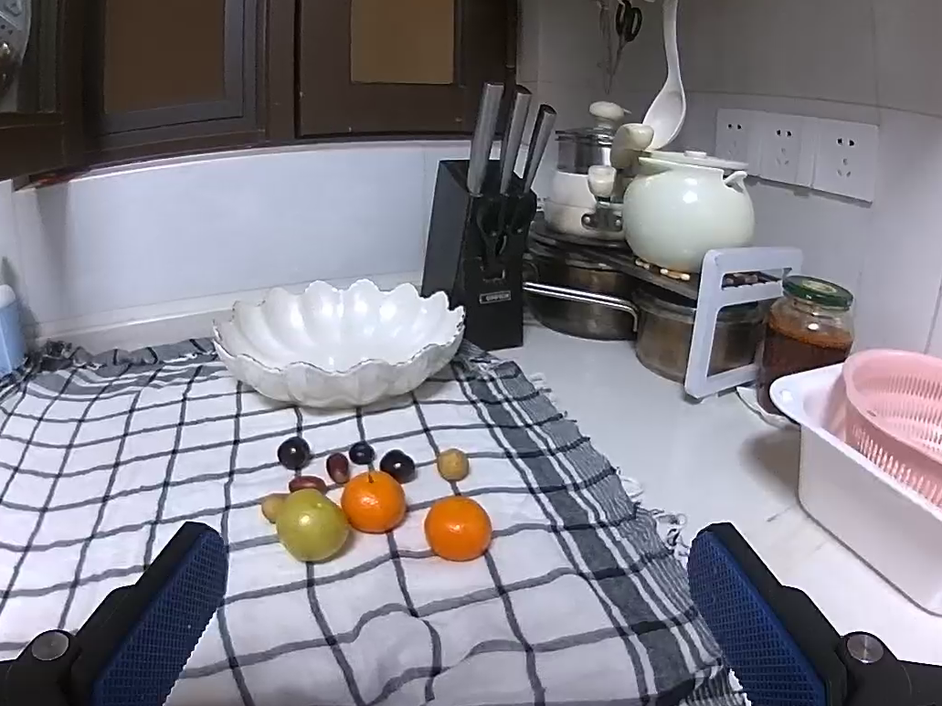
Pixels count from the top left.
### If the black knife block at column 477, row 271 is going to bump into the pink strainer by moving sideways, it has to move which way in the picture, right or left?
right

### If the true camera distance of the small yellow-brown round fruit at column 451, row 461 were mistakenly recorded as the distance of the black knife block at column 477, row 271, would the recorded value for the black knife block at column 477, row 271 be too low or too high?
too low

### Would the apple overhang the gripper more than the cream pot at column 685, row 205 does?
no

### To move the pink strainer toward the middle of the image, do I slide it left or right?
left

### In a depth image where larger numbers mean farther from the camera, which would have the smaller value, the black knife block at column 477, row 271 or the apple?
the apple

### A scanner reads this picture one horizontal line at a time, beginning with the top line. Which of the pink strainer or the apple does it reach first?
the pink strainer

